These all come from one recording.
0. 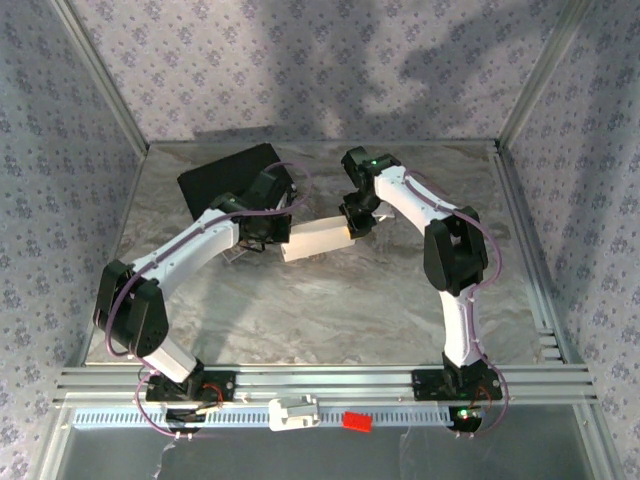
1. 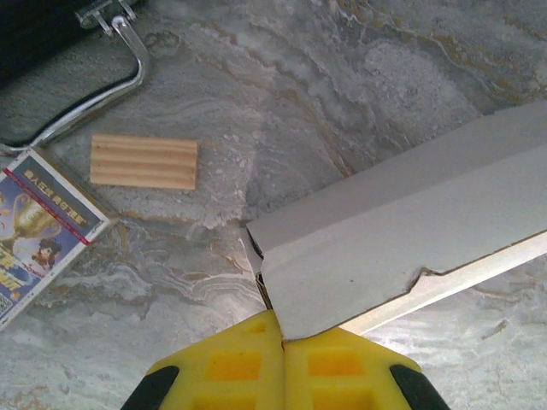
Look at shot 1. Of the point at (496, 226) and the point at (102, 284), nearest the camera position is the point at (496, 226).
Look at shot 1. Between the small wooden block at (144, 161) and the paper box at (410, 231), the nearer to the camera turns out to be the paper box.
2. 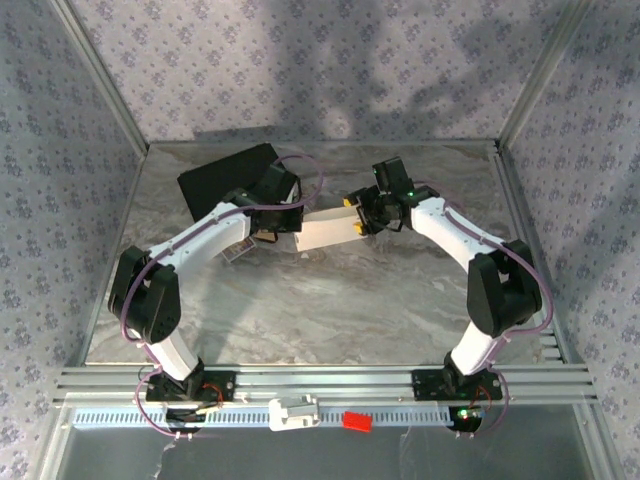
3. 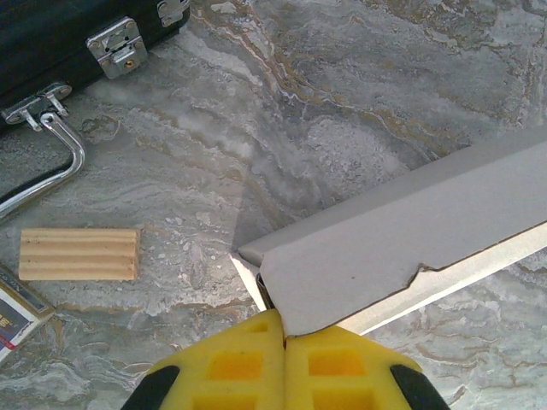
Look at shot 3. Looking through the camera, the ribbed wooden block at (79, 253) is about 7.4 inches away.
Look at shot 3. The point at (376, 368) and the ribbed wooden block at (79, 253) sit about 7.1 inches from each other.
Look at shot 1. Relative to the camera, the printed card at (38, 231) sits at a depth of 7.3 inches.
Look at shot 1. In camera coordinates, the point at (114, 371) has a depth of 8.3 inches.
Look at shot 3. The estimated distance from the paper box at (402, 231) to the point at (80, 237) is 6.9 inches.
